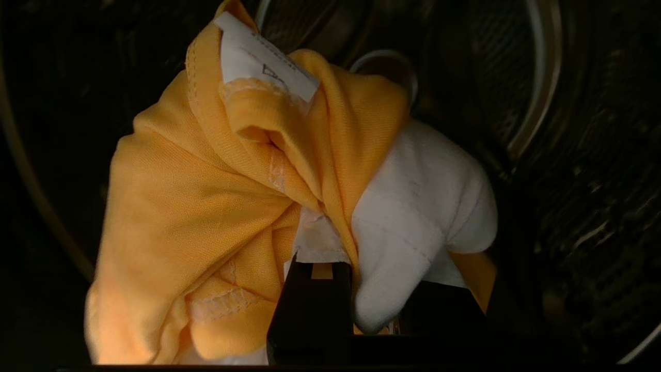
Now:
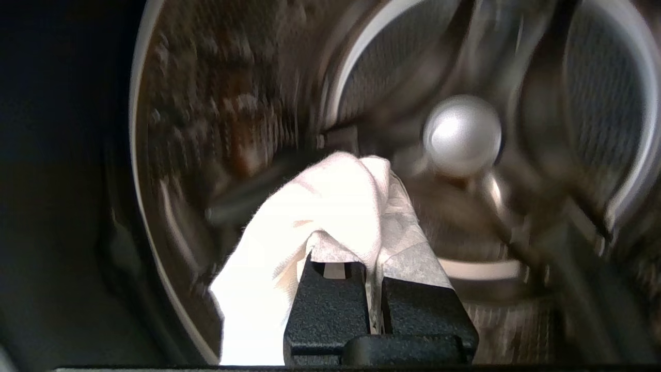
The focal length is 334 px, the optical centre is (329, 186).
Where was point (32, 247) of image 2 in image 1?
out of view
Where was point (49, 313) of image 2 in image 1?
out of view
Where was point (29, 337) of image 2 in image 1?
out of view
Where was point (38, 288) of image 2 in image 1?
out of view
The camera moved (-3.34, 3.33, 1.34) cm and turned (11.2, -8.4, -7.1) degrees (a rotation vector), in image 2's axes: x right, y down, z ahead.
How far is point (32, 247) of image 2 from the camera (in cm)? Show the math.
Same point in image 1: out of view, so can't triangulate
Depth ≈ 21.3 cm
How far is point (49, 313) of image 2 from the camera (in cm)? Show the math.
Same point in image 1: out of view, so can't triangulate
Depth ≈ 21.8 cm
